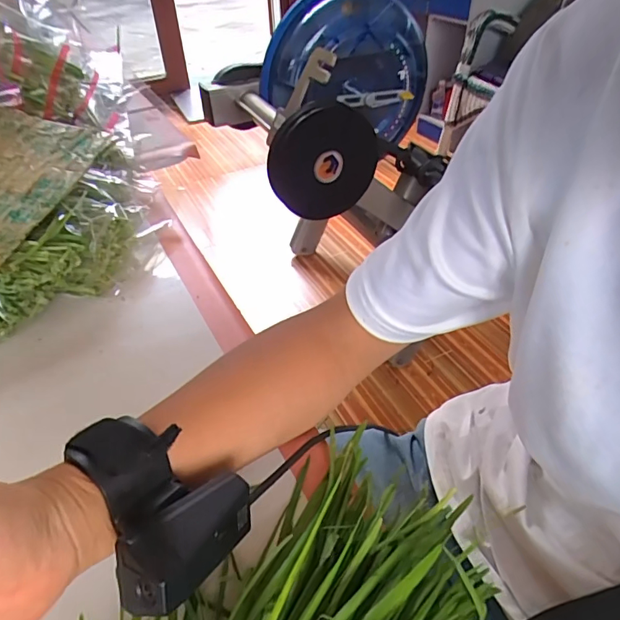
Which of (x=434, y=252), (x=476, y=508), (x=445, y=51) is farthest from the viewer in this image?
(x=445, y=51)

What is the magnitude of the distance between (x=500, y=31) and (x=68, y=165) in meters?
2.219

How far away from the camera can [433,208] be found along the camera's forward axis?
0.827 ft

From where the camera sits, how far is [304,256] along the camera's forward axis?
1.789 metres

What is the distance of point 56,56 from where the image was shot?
21.63 inches

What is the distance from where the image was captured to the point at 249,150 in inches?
93.11

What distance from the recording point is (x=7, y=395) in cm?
35.2

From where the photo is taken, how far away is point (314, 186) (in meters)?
0.982

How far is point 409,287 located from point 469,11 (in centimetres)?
228.4

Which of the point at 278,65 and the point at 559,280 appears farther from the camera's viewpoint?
the point at 278,65

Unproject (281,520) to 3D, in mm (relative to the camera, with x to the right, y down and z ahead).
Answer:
(-17, 124, 273)

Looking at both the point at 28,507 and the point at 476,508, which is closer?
the point at 28,507

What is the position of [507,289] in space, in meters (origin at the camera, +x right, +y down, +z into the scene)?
(0.109, -0.011, 0.258)

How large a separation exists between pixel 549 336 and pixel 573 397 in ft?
0.110

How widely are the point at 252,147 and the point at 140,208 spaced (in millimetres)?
1981

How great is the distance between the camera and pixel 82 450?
21.7cm

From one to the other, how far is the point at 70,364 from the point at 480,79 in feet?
7.144

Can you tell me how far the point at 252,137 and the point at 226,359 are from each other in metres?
2.206

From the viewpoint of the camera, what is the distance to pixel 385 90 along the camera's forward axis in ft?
4.570

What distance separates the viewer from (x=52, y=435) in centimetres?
34.0

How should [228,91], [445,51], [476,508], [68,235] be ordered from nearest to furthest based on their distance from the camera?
[476,508] → [68,235] → [228,91] → [445,51]

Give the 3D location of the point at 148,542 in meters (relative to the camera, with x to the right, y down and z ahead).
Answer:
(-0.068, 0.098, 0.196)

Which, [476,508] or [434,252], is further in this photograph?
[476,508]
